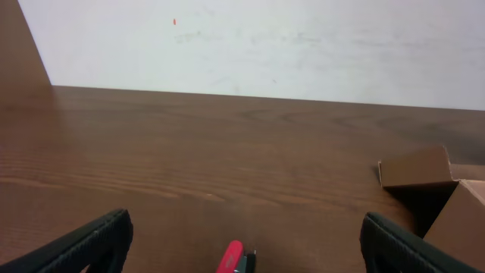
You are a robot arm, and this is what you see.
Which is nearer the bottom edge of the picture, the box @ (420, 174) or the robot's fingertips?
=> The robot's fingertips are nearer the bottom of the picture than the box @ (420, 174).
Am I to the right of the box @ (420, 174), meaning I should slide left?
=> no
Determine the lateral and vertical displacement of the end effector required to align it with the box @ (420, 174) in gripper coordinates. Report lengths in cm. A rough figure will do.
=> Move 20 cm right and 9 cm down.
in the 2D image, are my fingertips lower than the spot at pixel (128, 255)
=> No.
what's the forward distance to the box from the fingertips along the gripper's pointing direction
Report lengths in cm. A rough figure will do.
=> 16 cm ahead.
